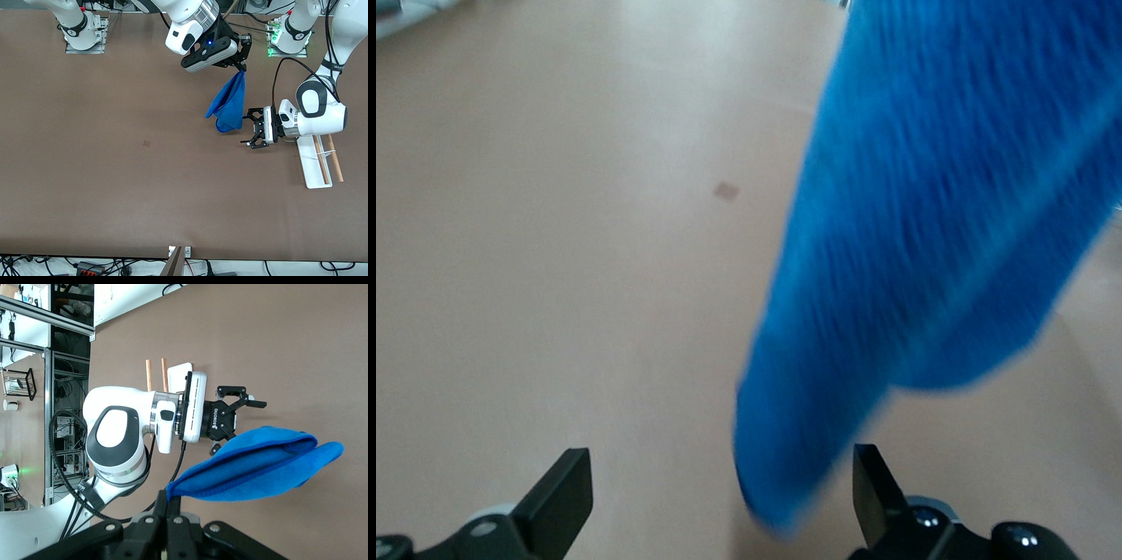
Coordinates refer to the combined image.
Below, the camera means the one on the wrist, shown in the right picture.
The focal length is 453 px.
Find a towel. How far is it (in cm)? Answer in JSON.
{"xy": [935, 233], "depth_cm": 11.1}
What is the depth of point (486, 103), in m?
0.520
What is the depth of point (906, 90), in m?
0.099
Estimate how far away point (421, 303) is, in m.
0.325
